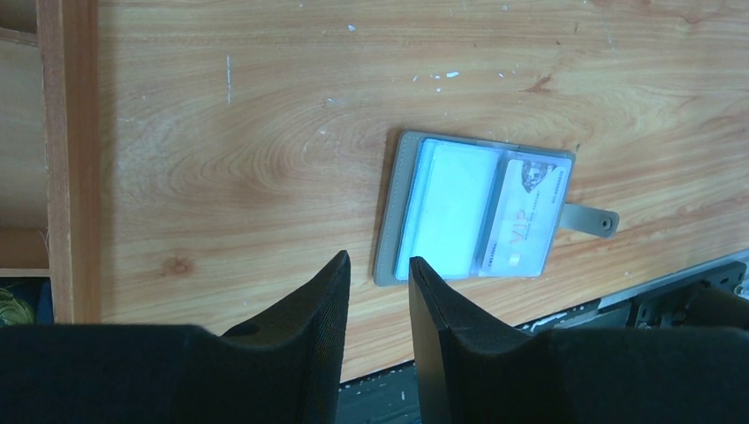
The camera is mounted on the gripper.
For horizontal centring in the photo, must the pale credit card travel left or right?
Left
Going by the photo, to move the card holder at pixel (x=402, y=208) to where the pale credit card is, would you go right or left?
Right
